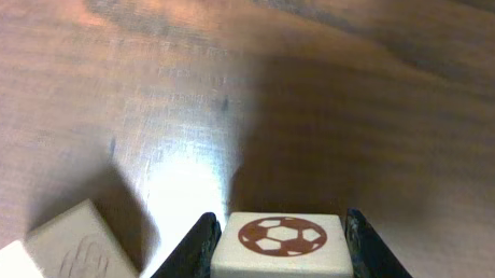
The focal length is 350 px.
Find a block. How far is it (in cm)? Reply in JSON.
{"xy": [282, 267], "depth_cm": 7.1}
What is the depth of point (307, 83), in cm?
10.1
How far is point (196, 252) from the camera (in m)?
0.070
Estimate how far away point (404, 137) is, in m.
0.101
